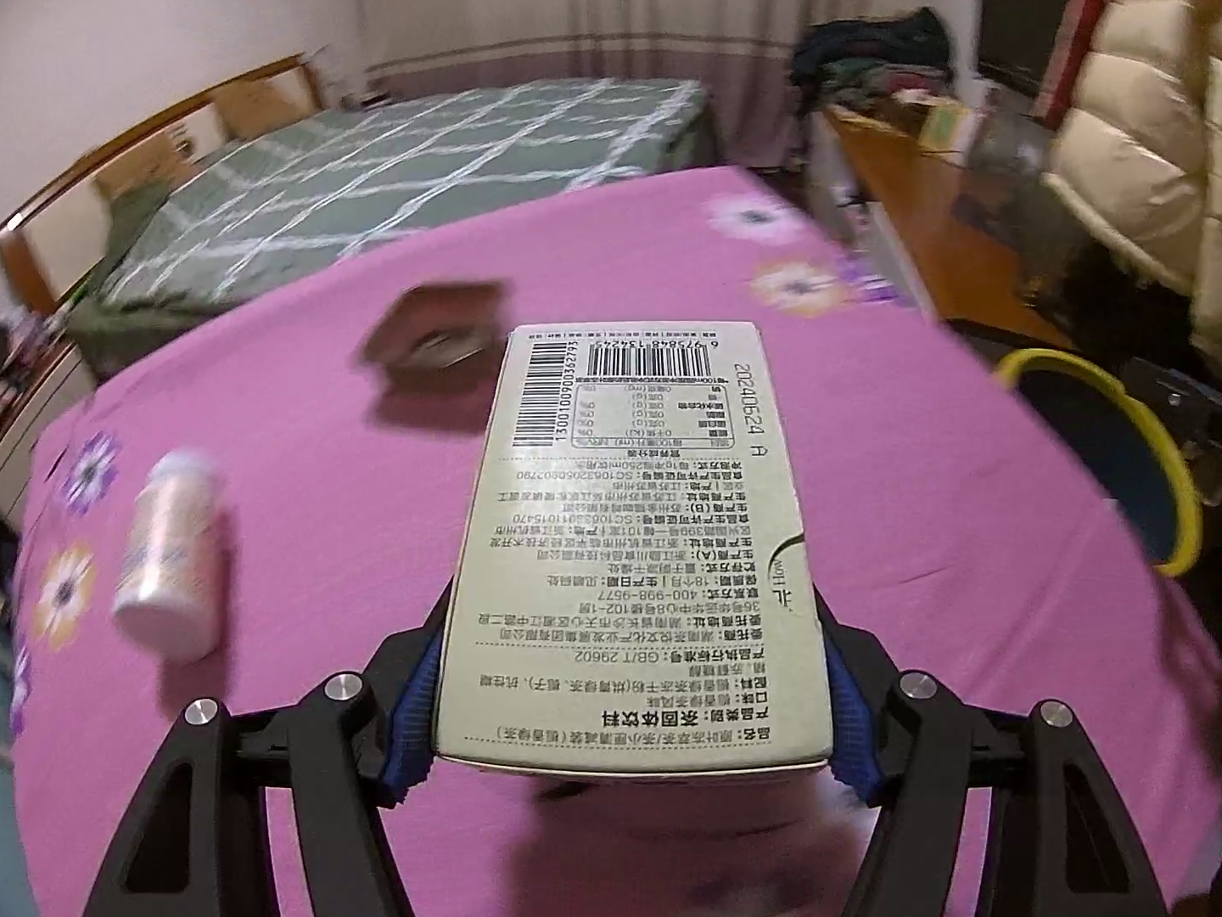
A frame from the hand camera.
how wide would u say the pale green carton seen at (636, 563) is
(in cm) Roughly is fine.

Around 7 centimeters

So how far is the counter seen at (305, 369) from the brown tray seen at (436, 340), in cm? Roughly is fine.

Around 9 centimeters

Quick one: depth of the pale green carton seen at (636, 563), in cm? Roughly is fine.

Around 10 centimeters

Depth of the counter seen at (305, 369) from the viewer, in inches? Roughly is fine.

Around 10 inches

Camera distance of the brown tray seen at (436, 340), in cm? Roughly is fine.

Around 23 centimeters

